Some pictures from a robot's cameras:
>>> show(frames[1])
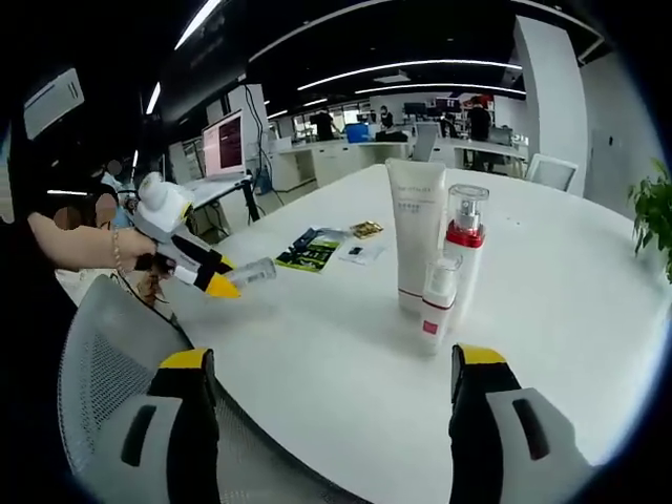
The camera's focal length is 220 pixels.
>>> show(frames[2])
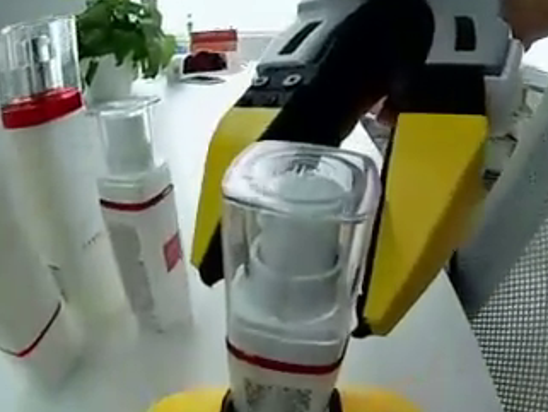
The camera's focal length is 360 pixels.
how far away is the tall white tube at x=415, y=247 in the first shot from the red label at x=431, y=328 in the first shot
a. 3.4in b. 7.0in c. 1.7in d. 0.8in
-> a
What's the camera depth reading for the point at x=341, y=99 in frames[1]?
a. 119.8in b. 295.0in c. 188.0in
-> c
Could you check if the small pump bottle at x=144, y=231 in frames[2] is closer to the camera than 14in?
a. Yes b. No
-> a
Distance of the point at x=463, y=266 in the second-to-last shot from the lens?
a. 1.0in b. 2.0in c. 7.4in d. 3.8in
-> c
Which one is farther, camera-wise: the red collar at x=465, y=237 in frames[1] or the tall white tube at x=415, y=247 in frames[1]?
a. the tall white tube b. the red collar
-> a
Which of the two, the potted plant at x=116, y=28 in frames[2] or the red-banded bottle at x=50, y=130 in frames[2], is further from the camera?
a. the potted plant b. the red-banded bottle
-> a
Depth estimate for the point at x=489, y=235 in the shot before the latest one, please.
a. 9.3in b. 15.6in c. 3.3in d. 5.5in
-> b
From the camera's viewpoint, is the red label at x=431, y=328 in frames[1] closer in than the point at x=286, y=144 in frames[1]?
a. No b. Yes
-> b
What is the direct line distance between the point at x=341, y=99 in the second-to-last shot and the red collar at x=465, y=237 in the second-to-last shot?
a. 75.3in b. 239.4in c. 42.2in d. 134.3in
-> b
